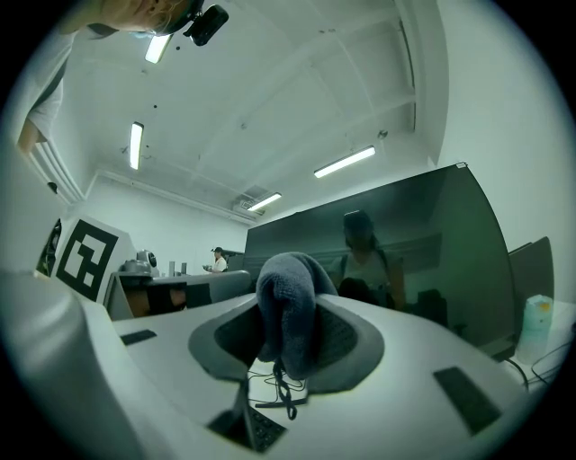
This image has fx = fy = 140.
1. Give an estimate of the distance between the surface at (x=174, y=240) and the surface at (x=160, y=218).
2.2 ft
2. Which is nearest the camera out of the surface at (x=199, y=165) and the surface at (x=215, y=191)?
the surface at (x=199, y=165)
3. Give the depth of the surface at (x=292, y=154) relative to the camera.
8.8 ft
4. Let me know the depth of the surface at (x=243, y=216).
14.5 ft
5. Please tell me whether the surface at (x=211, y=110) or the surface at (x=174, y=240) is farther from the camera.
the surface at (x=174, y=240)
6. distance camera the surface at (x=160, y=218)
8.9 ft
7. Roughly how far is the surface at (x=243, y=216) from the surface at (x=292, y=154) in the actual scene?
8.6 ft
8. For the log: distance between the surface at (x=211, y=110) and the surface at (x=199, y=165)?
4.6 ft
